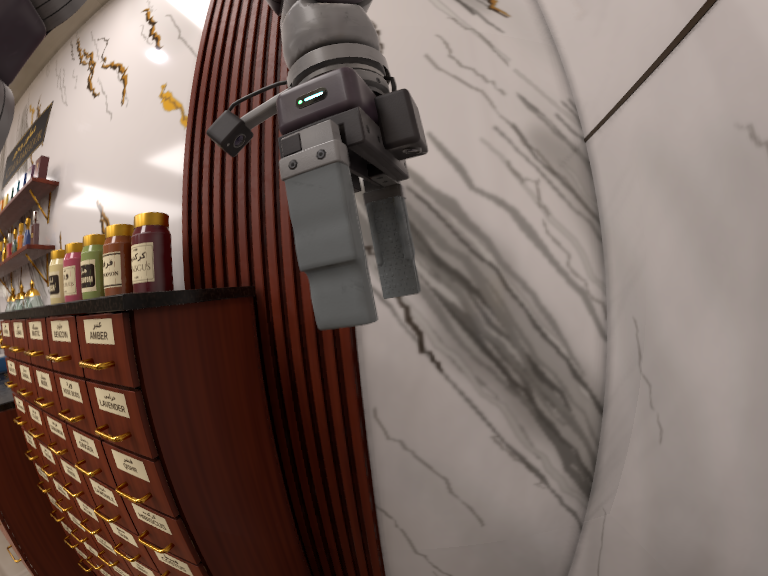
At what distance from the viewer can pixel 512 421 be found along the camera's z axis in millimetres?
685

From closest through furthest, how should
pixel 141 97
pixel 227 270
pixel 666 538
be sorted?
pixel 666 538 → pixel 227 270 → pixel 141 97

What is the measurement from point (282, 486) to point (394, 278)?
0.80m

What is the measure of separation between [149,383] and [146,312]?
11.4 cm

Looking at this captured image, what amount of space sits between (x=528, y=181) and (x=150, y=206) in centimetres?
108.8

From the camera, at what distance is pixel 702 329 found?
0.31 m

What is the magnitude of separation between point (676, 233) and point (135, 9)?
7.347 ft

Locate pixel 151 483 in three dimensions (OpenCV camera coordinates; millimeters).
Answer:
(-405, 340, 412)

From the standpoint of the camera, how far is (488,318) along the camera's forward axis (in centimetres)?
69.0

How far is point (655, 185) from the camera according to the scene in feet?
1.29

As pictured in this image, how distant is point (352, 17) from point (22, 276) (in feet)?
7.83

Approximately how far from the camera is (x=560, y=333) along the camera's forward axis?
0.66 meters

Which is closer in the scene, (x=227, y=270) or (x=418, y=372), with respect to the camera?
(x=418, y=372)

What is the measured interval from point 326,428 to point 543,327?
554 mm

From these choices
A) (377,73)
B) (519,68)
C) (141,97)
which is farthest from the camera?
(141,97)

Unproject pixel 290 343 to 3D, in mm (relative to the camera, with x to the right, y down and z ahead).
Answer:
(-225, 134, 775)

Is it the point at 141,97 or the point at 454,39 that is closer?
the point at 454,39

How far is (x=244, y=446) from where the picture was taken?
0.65m

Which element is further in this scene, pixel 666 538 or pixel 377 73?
pixel 666 538

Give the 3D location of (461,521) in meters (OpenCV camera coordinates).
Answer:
(0.204, 0.615, 0.715)

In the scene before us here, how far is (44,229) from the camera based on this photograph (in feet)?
3.50

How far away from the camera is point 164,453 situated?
424mm

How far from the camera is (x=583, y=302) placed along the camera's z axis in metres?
0.65
